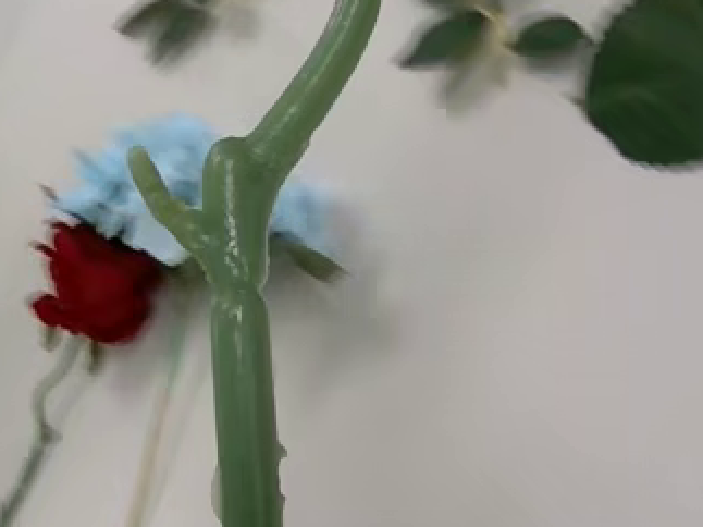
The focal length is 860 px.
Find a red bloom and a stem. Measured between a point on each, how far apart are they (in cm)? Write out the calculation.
Red bloom: pixel (92, 286), depth ≈ 52.7 cm
Stem: pixel (42, 436), depth ≈ 57.5 cm
Offset across the image ≈ 10.8 cm
Depth offset = 57.5 - 52.7 = 4.8 cm
Straight-line distance = sqrt(offset across the image^2 + depth offset^2) = sqrt(10.8^2 + 4.8^2) = 11.8 cm
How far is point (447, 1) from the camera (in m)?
0.514
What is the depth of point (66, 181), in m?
0.671
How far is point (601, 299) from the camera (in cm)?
39.9
